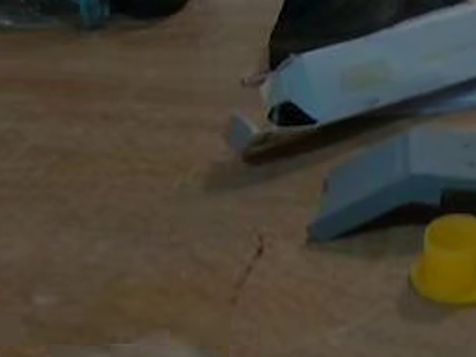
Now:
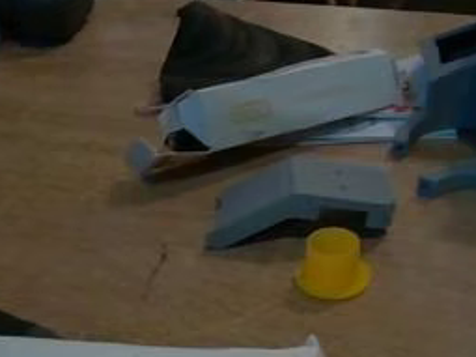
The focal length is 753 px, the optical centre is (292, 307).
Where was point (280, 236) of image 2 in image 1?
[396, 224]
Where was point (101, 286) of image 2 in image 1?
[188, 288]
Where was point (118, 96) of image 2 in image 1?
[226, 66]
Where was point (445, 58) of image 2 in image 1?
out of view
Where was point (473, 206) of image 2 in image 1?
out of view
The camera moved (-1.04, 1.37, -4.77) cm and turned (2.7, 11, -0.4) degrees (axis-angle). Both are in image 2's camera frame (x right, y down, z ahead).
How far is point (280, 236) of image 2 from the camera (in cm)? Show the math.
Same point in image 1: (396, 224)
Lens distortion: small
With the camera's turn undone = (396, 224) rotated by (-2.7, -11, 0.4) degrees = (251, 261)
Parallax in x = 251 − 280 = -29 px
Pixels from centre = 251 − 292 = -41 px
Depth = (focal length × move right − pixels from centre × move ahead) / parallax = (753 × (-1.04) − (-41) × (-4.77)) / (-29) = (-783.12 − 195.57) / (-29) = -978.69 / (-29) = 33.7 cm
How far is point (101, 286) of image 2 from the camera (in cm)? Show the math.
Same point in image 1: (188, 288)
Lens distortion: small
With the camera's turn undone = (188, 288) rotated by (-2.7, -11, 0.4) degrees = (35, 322)
Parallax in x = 35 − 101 = -66 px
Pixels from centre = 35 − 292 = -257 px
Depth = (focal length × move right − pixels from centre × move ahead) / parallax = (753 × (-1.04) − (-257) × (-4.77)) / (-66) = (-783.12 − 1225.89) / (-66) = -2009.01 / (-66) = 30.4 cm
